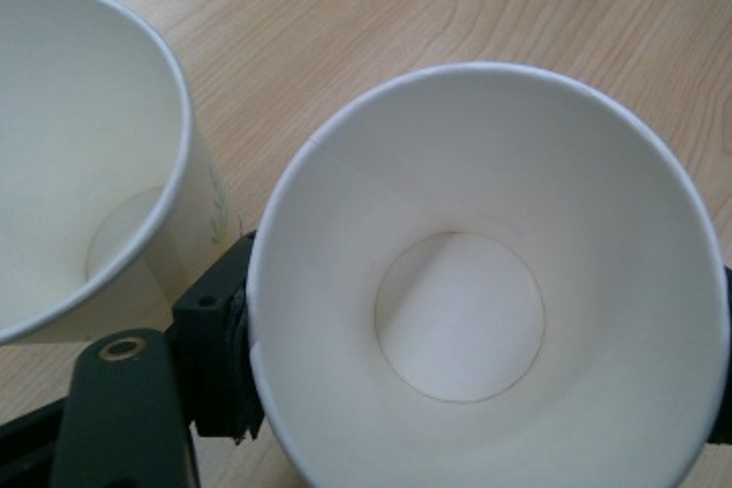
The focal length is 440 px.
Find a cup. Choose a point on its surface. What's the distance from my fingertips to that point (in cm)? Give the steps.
Where the fingertips would meet: pixel (448, 252), depth ≈ 11.2 cm
Cup: pixel (489, 281), depth ≈ 12.2 cm
Ahead = object depth - fingertip depth = 12.2 - 11.2 = 1.0 cm
Right of the fingertips ≈ 1.2 cm
Down from the fingertips ≈ 0.8 cm
Straight-line distance = √(ahead² + right² + down²) = √(1.0² + 1.2² + 0.8²) = 1.8 cm
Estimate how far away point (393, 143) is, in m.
0.089
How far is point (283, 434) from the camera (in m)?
0.066
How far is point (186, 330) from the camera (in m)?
0.066
